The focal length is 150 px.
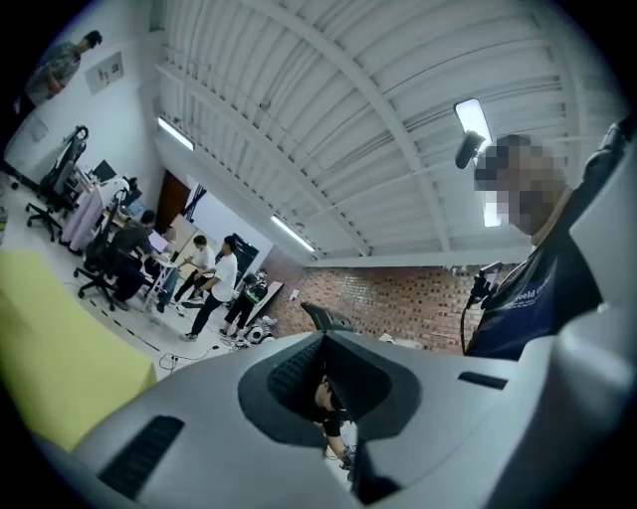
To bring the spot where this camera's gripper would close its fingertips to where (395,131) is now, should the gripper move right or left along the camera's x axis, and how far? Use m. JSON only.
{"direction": "right", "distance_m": 0.654}

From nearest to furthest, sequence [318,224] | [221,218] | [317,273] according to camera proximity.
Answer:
[318,224] < [317,273] < [221,218]

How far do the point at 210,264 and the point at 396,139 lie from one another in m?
3.289

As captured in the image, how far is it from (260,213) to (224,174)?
1.308 m

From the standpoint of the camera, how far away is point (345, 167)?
5.968 feet

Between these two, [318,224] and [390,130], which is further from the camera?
[318,224]

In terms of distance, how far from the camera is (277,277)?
5.742 metres

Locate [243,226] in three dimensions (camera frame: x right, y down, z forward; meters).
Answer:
(-3.704, -1.398, 6.571)

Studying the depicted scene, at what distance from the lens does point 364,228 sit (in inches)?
105.80

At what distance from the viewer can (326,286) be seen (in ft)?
11.099

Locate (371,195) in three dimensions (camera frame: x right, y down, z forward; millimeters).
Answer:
(719, -871, 2021)

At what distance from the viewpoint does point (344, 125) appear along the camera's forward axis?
134.5cm

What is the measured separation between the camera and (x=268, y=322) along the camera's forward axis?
12.154 feet

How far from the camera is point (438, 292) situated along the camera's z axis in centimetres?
166.9

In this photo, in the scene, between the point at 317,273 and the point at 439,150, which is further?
the point at 317,273

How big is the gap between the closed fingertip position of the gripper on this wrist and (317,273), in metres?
3.922

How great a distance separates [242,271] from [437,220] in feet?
26.503

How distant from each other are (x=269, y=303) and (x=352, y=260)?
3.284 m

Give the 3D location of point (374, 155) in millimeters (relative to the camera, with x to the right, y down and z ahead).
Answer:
(618, -1173, 1515)

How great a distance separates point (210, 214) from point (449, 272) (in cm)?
791.6

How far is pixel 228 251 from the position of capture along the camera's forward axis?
1.907 m

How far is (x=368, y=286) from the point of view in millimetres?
2579

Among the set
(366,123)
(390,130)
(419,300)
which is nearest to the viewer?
(390,130)

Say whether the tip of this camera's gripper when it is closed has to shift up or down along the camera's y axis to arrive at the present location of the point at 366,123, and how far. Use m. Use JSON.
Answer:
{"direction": "up", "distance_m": 1.433}

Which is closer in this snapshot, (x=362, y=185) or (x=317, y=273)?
(x=362, y=185)

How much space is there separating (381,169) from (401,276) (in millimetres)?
1618

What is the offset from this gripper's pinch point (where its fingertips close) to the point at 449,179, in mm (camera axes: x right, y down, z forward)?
(1428, -915, 1173)
